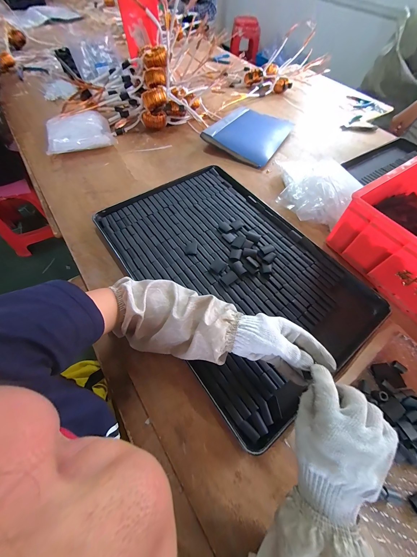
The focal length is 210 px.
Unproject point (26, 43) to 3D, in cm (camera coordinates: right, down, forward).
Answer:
(-102.5, -131.7, 118.4)

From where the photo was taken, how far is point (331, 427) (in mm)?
223

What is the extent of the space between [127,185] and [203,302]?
47.8 cm

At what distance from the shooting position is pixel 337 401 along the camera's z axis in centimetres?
23.9

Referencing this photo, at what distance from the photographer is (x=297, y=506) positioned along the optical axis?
223 millimetres

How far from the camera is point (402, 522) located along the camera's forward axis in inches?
11.37

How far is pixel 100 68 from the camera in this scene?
2.714 ft

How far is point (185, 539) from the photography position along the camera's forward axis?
283 millimetres

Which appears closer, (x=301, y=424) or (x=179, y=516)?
(x=301, y=424)

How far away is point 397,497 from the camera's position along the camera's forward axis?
29.2cm

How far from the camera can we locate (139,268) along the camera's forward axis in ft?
1.518

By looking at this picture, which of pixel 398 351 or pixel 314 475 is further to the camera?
pixel 398 351

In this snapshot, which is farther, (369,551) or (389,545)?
(389,545)

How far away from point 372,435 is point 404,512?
0.207 meters

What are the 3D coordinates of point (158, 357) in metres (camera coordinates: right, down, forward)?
(-0.088, 0.140, 0.374)

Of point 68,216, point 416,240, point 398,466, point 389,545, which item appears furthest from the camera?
point 68,216

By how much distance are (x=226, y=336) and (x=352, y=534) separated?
222 mm

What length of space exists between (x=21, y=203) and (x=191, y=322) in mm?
1853

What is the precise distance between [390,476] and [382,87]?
251.0cm

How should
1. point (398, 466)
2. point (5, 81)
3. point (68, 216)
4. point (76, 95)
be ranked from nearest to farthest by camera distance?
point (398, 466) → point (68, 216) → point (76, 95) → point (5, 81)

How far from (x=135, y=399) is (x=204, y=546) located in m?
0.206

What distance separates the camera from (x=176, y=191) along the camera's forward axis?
59.1 cm

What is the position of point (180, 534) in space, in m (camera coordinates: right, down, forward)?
(-0.037, 0.347, 0.286)
